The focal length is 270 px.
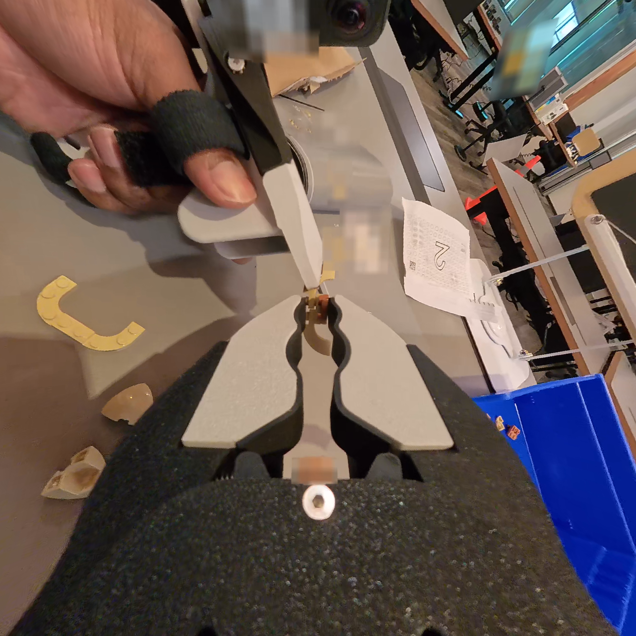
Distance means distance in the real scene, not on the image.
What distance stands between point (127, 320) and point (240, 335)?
0.335 feet

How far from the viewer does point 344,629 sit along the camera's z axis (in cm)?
3.7

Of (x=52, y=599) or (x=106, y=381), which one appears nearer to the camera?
(x=52, y=599)

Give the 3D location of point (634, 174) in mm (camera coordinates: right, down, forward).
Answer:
(421, -191, 355)

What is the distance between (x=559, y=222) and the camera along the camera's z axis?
3.008 meters

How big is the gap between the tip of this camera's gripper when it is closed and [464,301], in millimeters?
315

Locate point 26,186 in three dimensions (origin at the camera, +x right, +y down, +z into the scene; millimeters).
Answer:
(-161, -73, 147)

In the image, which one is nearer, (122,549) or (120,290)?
(122,549)

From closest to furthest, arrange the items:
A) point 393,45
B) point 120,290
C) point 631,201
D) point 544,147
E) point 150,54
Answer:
point 150,54 → point 120,290 → point 631,201 → point 393,45 → point 544,147

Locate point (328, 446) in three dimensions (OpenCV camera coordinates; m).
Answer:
(0.008, 0.100, 0.207)

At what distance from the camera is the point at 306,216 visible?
0.397ft

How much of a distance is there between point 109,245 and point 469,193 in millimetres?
3965

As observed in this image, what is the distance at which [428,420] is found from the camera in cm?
6.9

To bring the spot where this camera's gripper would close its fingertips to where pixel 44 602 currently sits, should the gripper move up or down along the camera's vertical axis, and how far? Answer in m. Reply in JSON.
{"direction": "down", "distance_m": 0.053}

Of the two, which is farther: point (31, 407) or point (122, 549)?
point (31, 407)

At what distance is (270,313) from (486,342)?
413 millimetres

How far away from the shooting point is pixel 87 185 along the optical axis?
0.429 ft

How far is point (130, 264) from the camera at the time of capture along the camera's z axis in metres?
0.166

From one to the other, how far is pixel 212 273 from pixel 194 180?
0.306 ft

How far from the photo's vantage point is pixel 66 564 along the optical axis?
0.146 ft

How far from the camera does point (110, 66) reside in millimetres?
100

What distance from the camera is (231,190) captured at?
11.0 centimetres

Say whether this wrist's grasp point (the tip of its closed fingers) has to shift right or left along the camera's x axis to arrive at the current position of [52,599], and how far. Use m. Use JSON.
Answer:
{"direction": "left", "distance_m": 0.041}

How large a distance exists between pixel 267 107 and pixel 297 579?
0.138 meters

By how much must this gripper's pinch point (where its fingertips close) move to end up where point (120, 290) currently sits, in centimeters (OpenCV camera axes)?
(-11.8, -0.7, 1.5)

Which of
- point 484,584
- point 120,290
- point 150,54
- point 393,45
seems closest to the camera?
point 484,584

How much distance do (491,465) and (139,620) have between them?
0.224 ft
